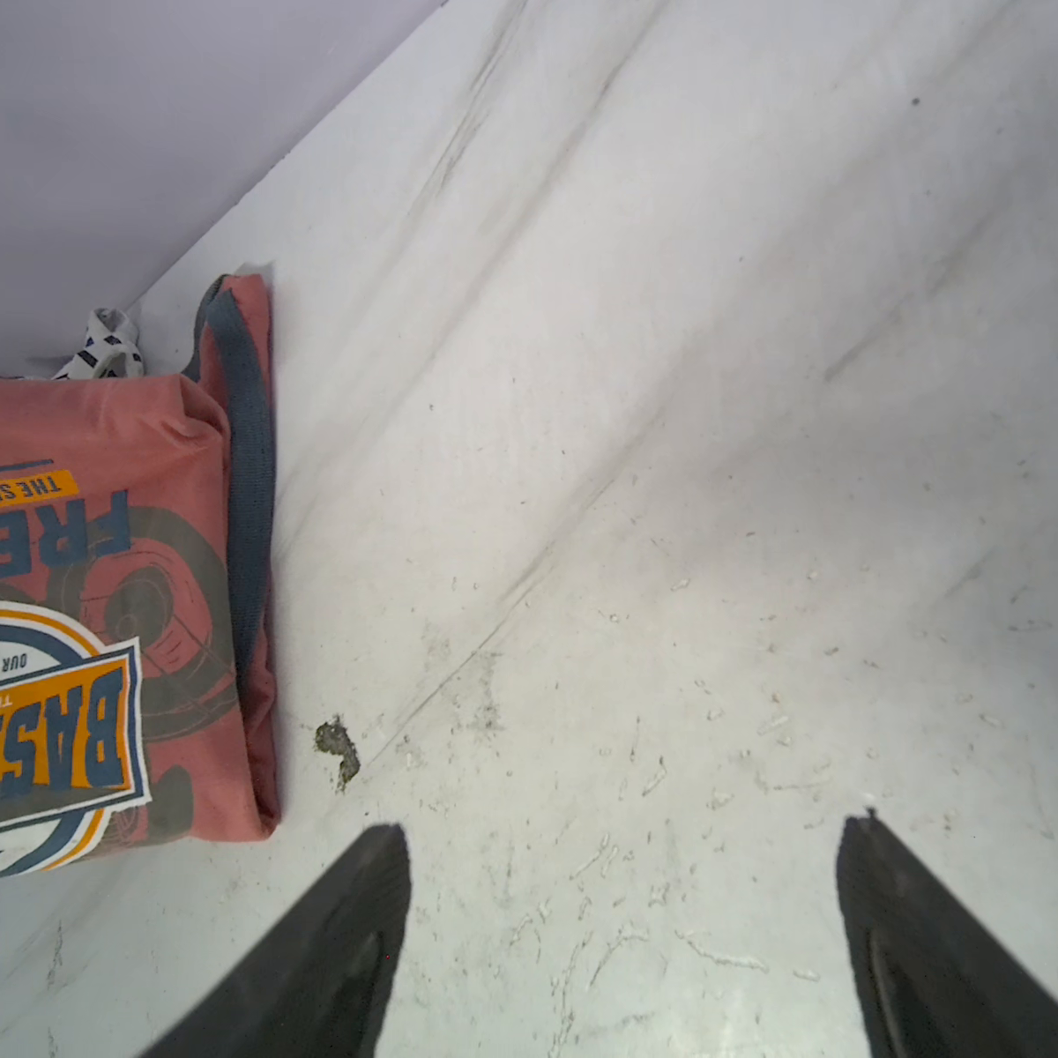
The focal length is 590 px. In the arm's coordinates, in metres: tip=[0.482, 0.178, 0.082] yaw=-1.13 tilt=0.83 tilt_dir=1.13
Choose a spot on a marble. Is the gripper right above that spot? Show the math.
Marble: pixel (864, 365)
Where the gripper would land: (763, 777)
Error right in the picture ≈ 0.029 m
Error up in the picture ≈ 0.091 m
Picture right, in the arm's axes = (cos(yaw), sin(yaw)) = (cos(-1.13), sin(-1.13)) = (0.427, -0.904)
Picture up, in the arm's axes = (-sin(yaw), cos(yaw)) = (0.904, 0.427)
Move = error right × picture right + error up × picture up = 0.029 × (0.427, -0.904) + 0.091 × (0.904, 0.427) = (0.095, 0.013) m
New position = tip + move = (0.482, 0.178) + (0.095, 0.013) = (0.577, 0.191) m
Distance to move = √(0.095² + 0.013²) = 0.096 m
Lined up (within 0.02 m)? 0.096 ≥ 0.02, so no
